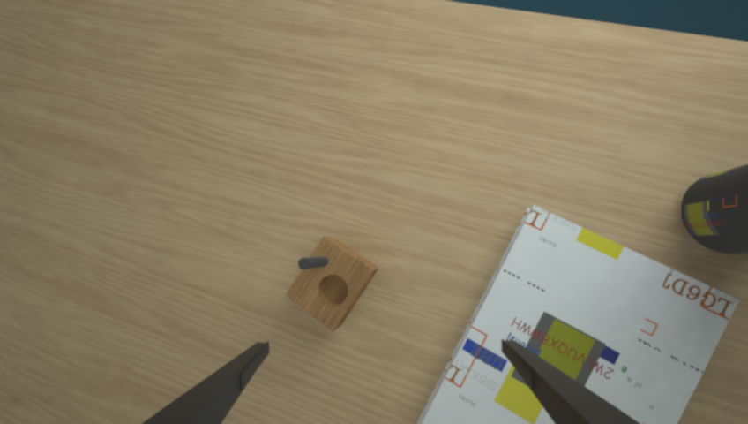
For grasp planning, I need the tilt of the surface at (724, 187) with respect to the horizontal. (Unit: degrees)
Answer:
90 degrees
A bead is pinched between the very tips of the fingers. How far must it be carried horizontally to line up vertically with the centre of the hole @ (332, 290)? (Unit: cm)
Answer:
6.7 cm
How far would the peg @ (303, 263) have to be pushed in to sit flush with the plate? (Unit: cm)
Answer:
4.6 cm
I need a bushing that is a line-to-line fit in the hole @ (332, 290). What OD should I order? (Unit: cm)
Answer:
2.7 cm
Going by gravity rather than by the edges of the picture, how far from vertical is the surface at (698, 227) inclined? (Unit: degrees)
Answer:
0 degrees
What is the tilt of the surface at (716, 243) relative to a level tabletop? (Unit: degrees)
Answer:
90 degrees
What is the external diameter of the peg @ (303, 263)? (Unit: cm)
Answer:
0.9 cm
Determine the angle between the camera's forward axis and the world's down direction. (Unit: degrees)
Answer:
12 degrees
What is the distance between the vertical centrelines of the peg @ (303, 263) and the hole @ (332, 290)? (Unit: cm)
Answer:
2.6 cm
